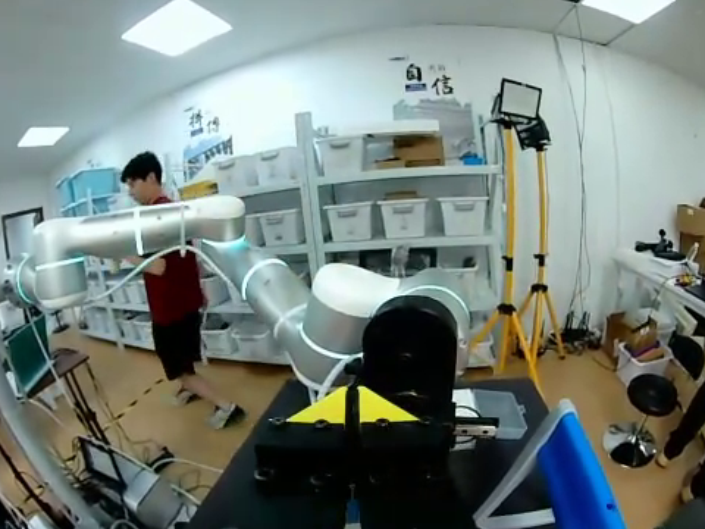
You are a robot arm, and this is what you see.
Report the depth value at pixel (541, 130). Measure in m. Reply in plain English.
Pixel (541, 130) is at a depth of 1.46 meters.
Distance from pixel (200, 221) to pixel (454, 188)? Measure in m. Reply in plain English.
The distance of pixel (454, 188) from pixel (200, 221) is about 1.89 meters.
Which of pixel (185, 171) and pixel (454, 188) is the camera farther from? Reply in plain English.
Checking pixel (185, 171) against pixel (454, 188), the farther from the camera turns out to be pixel (185, 171).
